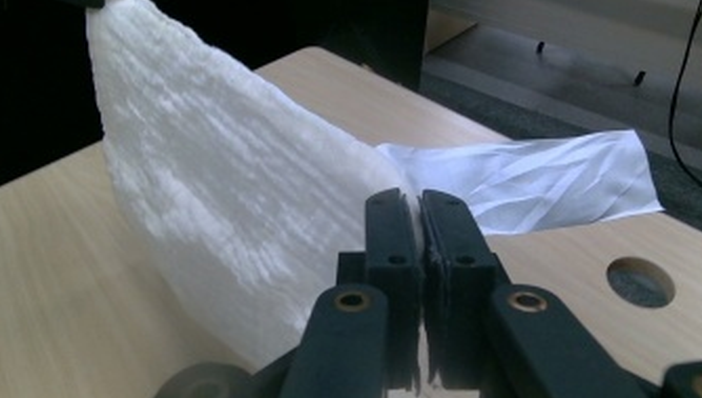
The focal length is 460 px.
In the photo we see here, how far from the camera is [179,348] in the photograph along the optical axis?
356 mm

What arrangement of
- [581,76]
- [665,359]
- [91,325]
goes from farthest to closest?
[581,76]
[91,325]
[665,359]

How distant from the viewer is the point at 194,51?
0.21 meters

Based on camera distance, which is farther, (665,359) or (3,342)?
(3,342)

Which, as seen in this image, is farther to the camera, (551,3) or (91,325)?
(551,3)

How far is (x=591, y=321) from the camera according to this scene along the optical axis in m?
0.33

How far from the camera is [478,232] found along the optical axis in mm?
87

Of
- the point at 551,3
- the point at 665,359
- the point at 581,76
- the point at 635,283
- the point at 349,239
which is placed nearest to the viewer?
the point at 349,239

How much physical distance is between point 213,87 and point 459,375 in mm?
168

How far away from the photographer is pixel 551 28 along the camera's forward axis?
4.643ft

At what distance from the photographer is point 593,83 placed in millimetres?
1666

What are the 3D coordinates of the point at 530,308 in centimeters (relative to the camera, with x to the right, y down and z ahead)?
(2.8, 1.7, 6.9)

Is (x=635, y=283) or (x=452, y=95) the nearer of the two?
(x=635, y=283)

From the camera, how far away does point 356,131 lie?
53.7 cm

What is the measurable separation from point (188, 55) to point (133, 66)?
40 millimetres

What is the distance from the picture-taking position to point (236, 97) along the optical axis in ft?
0.64

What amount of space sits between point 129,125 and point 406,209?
189 mm

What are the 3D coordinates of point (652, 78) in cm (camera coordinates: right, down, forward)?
(112.1, -44.6, 164.1)

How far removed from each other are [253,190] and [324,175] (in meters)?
0.04

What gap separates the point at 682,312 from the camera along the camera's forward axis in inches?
12.86

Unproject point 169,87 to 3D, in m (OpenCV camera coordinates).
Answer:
(-0.086, -0.053, 0.220)

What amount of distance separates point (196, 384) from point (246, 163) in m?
0.14

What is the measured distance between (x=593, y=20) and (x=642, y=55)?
172 millimetres
